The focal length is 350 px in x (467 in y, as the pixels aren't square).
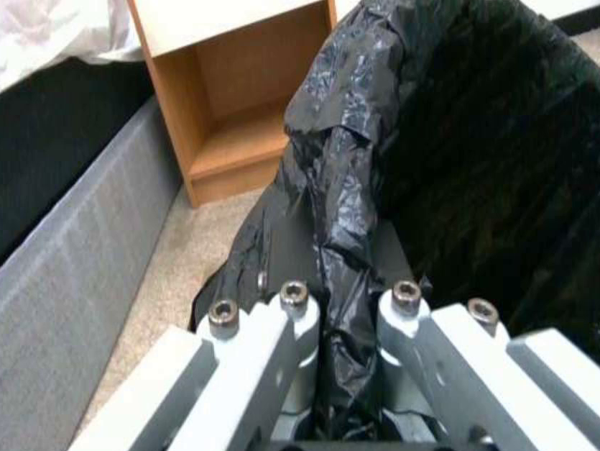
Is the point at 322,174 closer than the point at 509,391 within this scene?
No

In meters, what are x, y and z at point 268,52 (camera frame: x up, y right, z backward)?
(0.382, -0.093, -1.019)

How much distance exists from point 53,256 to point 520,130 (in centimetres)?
54.6

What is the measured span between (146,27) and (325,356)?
0.749 metres

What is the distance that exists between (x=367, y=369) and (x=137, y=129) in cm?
79.3

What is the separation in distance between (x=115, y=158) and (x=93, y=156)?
38 mm

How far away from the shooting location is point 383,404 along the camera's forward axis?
0.094 m

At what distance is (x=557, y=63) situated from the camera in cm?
16.2

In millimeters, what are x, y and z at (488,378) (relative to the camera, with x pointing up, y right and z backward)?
(-22, 36, -67)

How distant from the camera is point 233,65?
103.2 cm

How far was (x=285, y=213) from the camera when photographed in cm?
12.2

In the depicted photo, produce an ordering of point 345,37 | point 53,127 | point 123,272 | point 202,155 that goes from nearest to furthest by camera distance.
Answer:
point 345,37
point 53,127
point 123,272
point 202,155

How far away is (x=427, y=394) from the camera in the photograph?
84 mm

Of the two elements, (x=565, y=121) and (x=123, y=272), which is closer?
(x=565, y=121)

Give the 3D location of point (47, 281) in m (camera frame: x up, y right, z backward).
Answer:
(-0.056, -0.336, -0.459)

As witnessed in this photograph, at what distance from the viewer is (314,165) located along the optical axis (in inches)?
4.56

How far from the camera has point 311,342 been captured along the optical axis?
9.0 centimetres

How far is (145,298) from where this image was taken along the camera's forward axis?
65.1cm

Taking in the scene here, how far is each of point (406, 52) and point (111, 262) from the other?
0.607 metres

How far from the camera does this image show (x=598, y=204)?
0.187m

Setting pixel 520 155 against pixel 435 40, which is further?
pixel 520 155

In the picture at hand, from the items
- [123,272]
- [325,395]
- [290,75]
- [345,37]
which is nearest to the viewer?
[325,395]

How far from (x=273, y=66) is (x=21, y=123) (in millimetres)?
678
